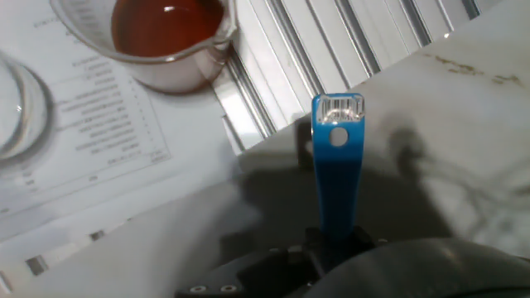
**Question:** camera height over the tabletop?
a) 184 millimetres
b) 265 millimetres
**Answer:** b)

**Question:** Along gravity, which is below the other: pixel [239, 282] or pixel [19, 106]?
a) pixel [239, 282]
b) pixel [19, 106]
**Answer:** b)

